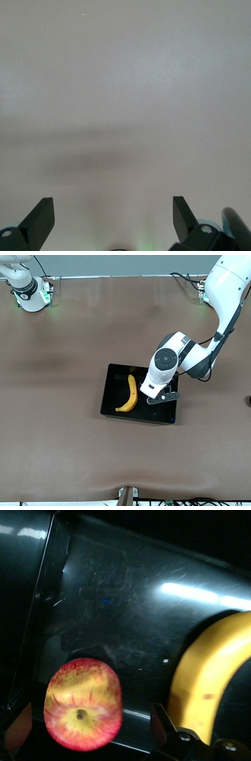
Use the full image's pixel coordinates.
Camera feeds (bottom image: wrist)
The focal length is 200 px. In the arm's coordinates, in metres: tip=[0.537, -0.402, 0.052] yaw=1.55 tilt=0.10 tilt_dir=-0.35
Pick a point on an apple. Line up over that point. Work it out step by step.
Apple: at (83, 711)
Where the gripper would land: (90, 714)
Offset right in the image: about -0.005 m
Offset up in the image: about 0.007 m
Image right, in the arm's axes = (cos(yaw), sin(yaw)) = (cos(1.55), sin(1.55)) = (0.021, 1.000)
Image up, in the arm's axes = (-sin(yaw), cos(yaw)) = (-1.000, 0.021)
Move = offset right * image right + offset up * image up = -0.005 * (0.021, 1.000) + 0.007 * (-1.000, 0.021) = (-0.007, -0.005) m
New position = tip + move = (0.537, -0.402) + (-0.007, -0.005) = (0.530, -0.407) m
Distance to move = sqrt((-0.007)^2 + (-0.005)^2) = 0.009 m
Already lined up (within 0.02 m)? 0.009 < 0.02, so yes
